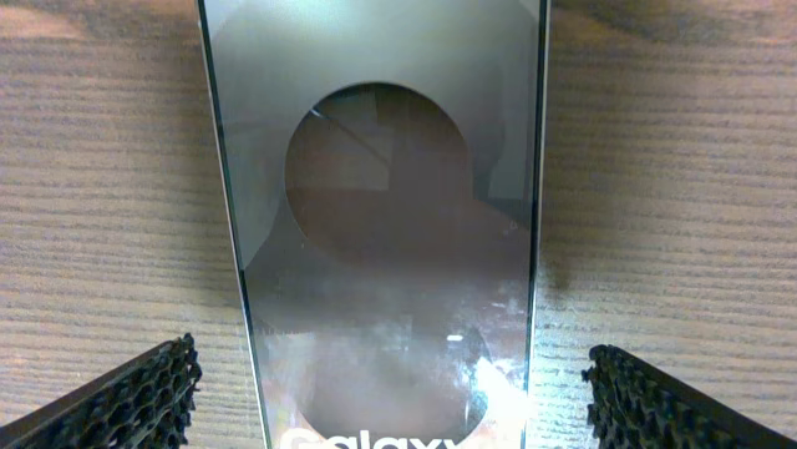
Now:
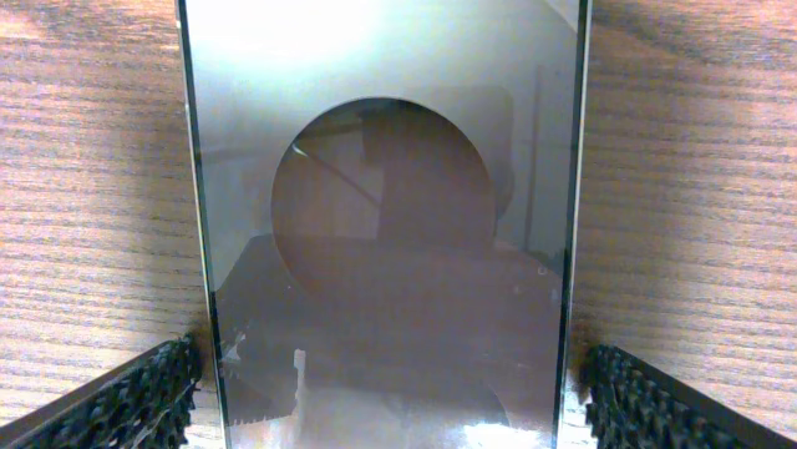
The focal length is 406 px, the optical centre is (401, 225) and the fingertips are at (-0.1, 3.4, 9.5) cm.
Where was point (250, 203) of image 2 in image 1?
[266, 175]
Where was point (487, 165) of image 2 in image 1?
[464, 136]
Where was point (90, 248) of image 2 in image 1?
[132, 217]
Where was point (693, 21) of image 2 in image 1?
[644, 5]
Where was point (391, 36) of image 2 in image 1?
[379, 29]
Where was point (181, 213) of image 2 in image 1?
[208, 186]
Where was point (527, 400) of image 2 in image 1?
[504, 333]
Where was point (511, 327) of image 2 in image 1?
[491, 273]
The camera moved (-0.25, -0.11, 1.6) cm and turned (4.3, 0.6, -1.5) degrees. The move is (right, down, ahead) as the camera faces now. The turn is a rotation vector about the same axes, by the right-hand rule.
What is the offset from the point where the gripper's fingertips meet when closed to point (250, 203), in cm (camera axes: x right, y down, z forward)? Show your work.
In image 1: (266, 175)
Lens distortion: small
Without the rotation = (266, 175) rotated by (-4.3, -0.6, 1.5) degrees = (263, 202)
Shift in x = 263 − 250 = 13 px
Pixels from centre = 263 − 401 = -138 px
Depth = (focal length × move right − pixels from centre × move ahead) ÷ shift = (406 × (-0.25) − (-138) × 1.6) ÷ 13 = (-101.5 − (-220.8)) ÷ 13 = 119.3 ÷ 13 = 9.2 cm
Right of the camera = (x − centre x) × depth ÷ focal length = (250 − 401) × 9.2 ÷ 406 = -3.4 cm
Down from the camera = (y − centre y) × depth ÷ focal length = (203 − 225) × 9.2 ÷ 406 = -0.5 cm
From the fingertips = (right, down, depth) − fingertips = (-3.4, -0.5, 9.2) − (-0.1, 3.4, 9.5) = (-3.3, -3.9, -0.3) cm
Between the fingers? no
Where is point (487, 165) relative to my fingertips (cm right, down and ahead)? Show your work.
In image 1: (464, 136)
Lens distortion: small
Without the rotation = (464, 136) rotated by (-4.3, -0.6, 1.5) degrees = (461, 169)
Shift in x = 461 − 487 = -26 px
Pixels from centre = 461 − 401 = 60 px
Depth = (focal length × move right − pixels from centre × move ahead) ÷ shift = (406 × (-0.25) − 60 × 1.6) ÷ (-26) = (-101.5 − 96) ÷ (-26) = -197.5 ÷ (-26) = 7.6 cm
Right of the camera = (x − centre x) × depth ÷ focal length = (487 − 401) × 7.6 ÷ 406 = 1.6 cm
Down from the camera = (y − centre y) × depth ÷ focal length = (165 − 225) × 7.6 ÷ 406 = -1.1 cm
From the fingertips = (right, down, depth) − fingertips = (1.6, -1.1, 7.6) − (-0.1, 3.4, 9.5) = (1.7, -4.5, -1.9) cm
Between the fingers? no
